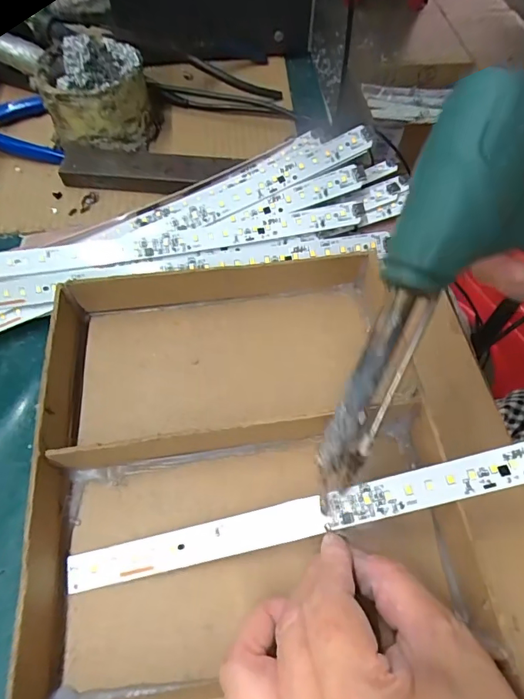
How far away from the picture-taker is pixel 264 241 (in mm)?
300

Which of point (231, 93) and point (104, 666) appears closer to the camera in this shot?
point (104, 666)

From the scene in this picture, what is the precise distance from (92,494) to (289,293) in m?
0.174

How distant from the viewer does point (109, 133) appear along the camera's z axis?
354 mm

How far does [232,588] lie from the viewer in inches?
8.75

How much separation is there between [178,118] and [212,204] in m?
0.156

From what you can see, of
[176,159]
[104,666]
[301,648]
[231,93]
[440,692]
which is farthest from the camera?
[231,93]

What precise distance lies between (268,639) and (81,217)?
0.308 meters

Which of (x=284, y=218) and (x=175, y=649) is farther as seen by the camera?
(x=284, y=218)

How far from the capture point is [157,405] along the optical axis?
27.3 cm

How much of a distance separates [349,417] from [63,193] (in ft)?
0.978

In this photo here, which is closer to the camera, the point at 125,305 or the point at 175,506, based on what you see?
the point at 175,506

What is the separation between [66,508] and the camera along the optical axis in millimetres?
238

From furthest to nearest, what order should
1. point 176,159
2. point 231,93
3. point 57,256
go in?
1. point 231,93
2. point 176,159
3. point 57,256

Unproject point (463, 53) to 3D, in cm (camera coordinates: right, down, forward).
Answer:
(77.5, -113.7, 173.2)

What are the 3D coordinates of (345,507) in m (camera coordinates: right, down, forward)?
(0.041, 0.077, 0.220)

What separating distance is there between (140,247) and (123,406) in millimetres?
104

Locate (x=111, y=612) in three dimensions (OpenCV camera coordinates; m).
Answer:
(-0.073, 0.127, 0.218)

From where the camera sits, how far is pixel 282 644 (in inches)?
6.84

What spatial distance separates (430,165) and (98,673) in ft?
0.861

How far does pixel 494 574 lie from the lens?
22.5 cm

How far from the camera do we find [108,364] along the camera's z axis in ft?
0.940

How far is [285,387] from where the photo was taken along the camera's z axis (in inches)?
10.96
